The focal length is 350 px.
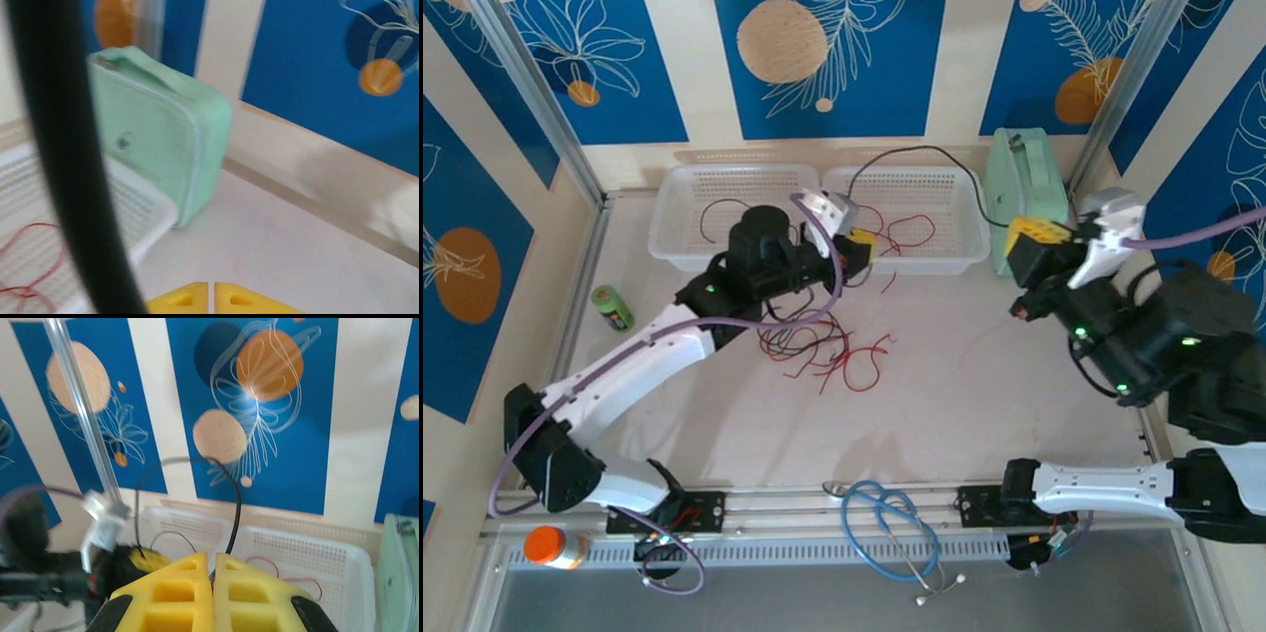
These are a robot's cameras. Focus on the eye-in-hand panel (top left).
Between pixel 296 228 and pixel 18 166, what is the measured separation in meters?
0.467

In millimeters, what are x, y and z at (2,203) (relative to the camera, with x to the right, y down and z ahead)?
(-305, 69, 508)

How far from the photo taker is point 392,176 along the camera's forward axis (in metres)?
0.620

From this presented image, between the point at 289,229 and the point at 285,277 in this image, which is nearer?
the point at 285,277

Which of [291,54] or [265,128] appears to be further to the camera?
[265,128]

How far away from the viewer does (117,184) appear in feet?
1.684

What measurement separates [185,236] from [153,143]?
6.61 inches

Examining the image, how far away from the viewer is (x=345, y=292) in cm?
53.1

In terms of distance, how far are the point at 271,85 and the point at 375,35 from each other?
194 mm

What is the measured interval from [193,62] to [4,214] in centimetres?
45.3

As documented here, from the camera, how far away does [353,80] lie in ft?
1.937

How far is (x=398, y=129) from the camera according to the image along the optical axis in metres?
0.582

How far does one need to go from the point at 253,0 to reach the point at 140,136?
1.057 feet

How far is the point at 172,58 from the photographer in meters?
0.763

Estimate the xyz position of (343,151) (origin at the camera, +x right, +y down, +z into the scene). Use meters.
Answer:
(0.247, -0.010, 0.648)

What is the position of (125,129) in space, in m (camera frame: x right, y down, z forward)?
(-0.124, -0.041, 0.519)

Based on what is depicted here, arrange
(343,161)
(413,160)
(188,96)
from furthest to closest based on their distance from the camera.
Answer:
1. (343,161)
2. (413,160)
3. (188,96)

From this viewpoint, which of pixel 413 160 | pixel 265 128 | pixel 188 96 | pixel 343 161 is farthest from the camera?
pixel 265 128

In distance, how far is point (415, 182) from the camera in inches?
23.78

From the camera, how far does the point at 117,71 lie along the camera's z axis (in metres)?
0.490

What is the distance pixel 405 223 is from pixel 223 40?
0.484 meters

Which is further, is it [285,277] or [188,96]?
[285,277]

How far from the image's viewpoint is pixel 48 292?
0.442m
